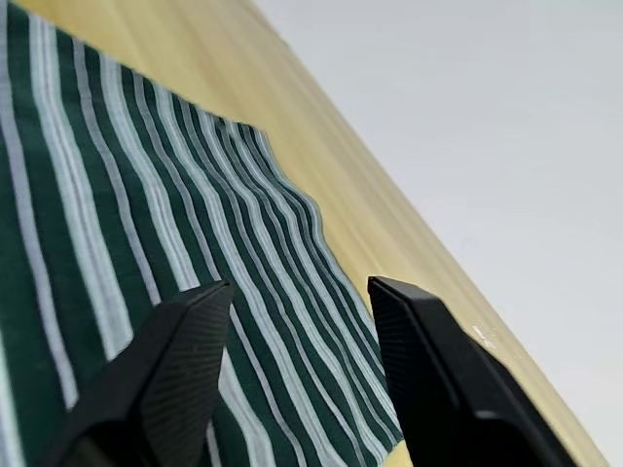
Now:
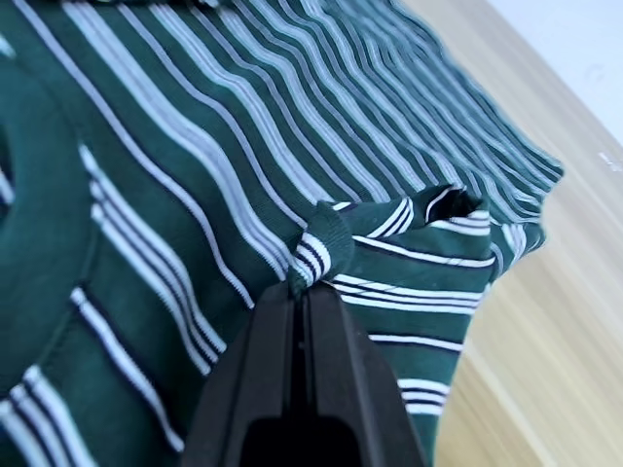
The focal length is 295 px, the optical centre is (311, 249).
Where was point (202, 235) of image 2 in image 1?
moved
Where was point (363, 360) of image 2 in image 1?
on the gripper
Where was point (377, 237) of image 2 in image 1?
out of view
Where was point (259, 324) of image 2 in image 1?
on the gripper
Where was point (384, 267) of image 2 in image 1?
out of view
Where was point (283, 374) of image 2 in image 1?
on the gripper
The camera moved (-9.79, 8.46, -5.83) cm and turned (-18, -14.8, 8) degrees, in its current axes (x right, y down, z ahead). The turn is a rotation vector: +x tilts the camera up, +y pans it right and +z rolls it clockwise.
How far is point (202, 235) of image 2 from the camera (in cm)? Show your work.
Match in image 1: it moved, so can't triangulate
Depth ~ 10.4 cm
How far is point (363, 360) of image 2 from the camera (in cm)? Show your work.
Match in image 1: it moves with the camera, so can't triangulate
Depth ~ 6.5 cm
